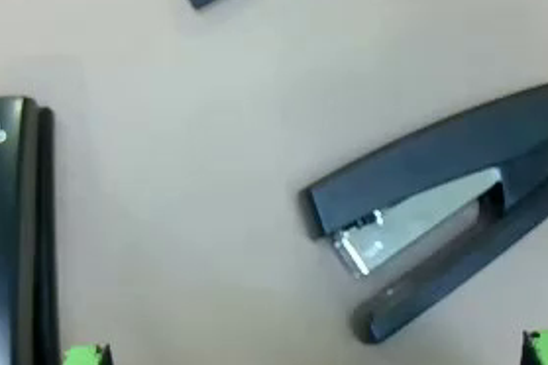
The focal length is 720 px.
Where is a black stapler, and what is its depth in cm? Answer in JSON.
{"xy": [513, 156], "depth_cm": 23.4}
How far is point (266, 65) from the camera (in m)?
0.253
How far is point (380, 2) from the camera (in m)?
0.261
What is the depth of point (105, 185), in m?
0.242
